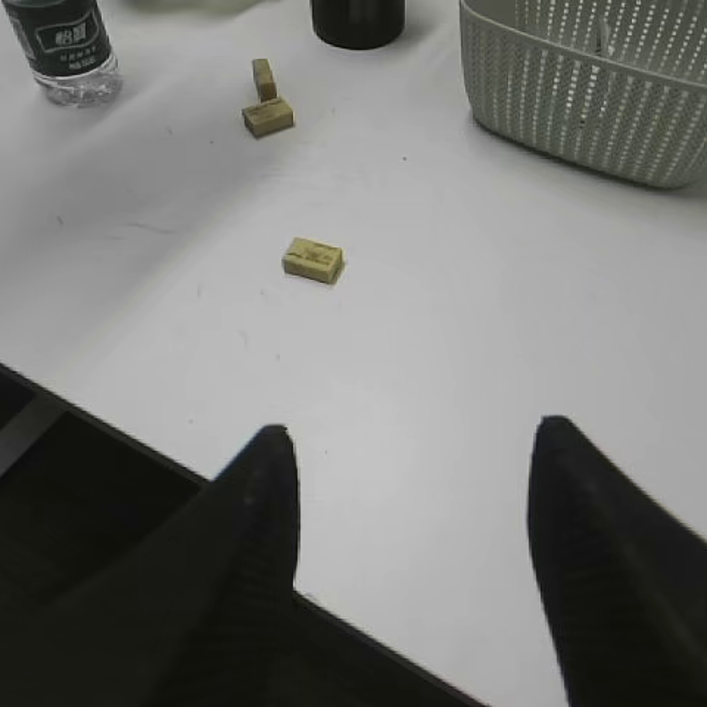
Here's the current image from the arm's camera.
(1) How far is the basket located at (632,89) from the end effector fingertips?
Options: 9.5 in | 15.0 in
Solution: 15.0 in
